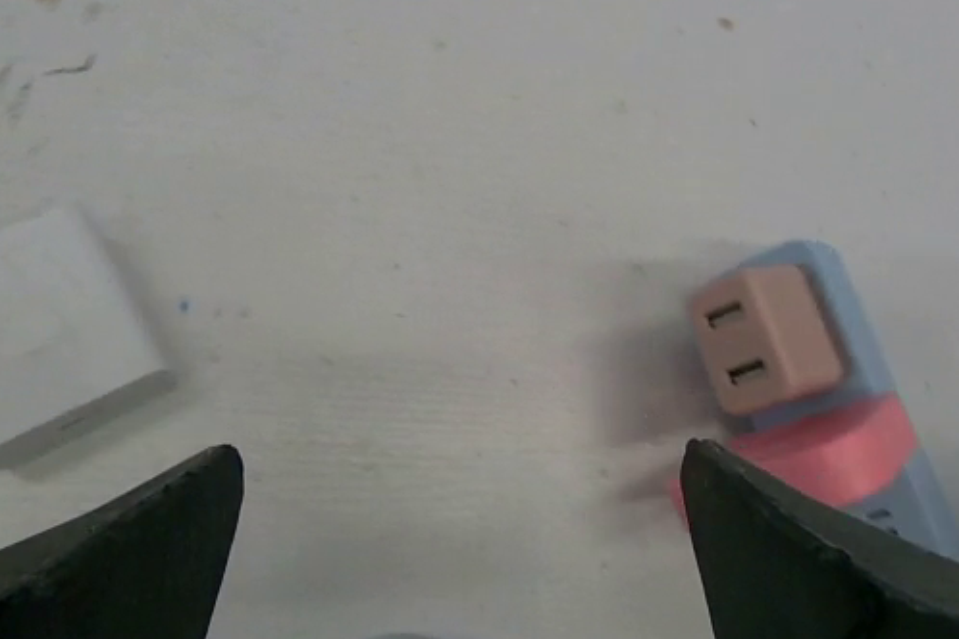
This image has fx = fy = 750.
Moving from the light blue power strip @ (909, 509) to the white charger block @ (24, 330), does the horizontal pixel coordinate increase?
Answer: no
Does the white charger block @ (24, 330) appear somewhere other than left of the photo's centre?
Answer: no
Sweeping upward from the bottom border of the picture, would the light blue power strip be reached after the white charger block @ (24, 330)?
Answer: no
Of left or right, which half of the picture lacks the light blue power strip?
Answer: left
